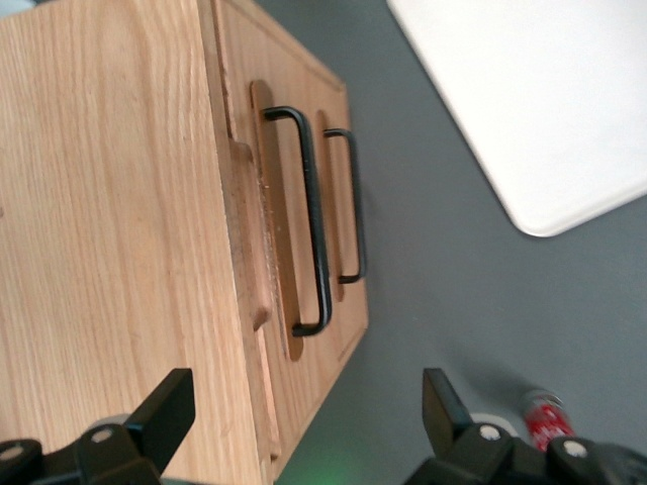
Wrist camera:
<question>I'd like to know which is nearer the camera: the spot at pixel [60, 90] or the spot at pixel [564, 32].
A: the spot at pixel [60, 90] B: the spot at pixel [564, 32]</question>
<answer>A</answer>
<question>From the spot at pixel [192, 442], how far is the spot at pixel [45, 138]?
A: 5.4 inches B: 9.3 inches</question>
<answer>B</answer>
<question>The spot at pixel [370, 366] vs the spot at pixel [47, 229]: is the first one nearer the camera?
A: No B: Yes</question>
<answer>A</answer>
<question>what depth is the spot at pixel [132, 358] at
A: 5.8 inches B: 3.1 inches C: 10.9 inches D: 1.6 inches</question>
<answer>C</answer>
